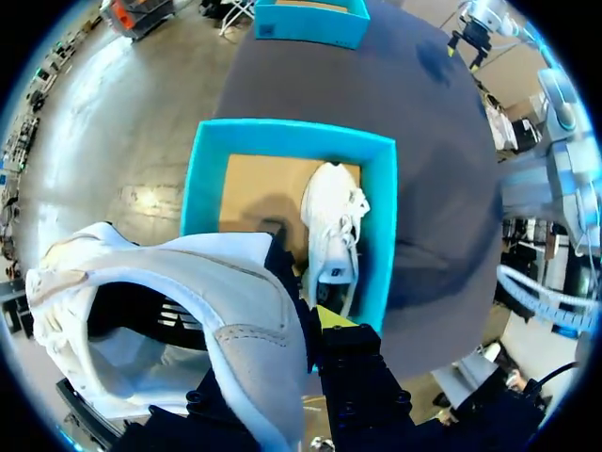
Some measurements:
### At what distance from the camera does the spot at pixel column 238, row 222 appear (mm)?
377 millimetres from the camera.

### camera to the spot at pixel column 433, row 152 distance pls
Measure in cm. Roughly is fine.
42 centimetres, roughly.

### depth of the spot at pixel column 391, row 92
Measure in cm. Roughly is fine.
The spot at pixel column 391, row 92 sits about 41 centimetres away.

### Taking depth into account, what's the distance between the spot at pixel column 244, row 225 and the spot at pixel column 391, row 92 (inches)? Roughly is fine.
They're about 20 inches apart.

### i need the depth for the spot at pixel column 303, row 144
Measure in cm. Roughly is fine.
It's roughly 32 centimetres from the lens.

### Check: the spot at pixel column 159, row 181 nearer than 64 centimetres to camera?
no

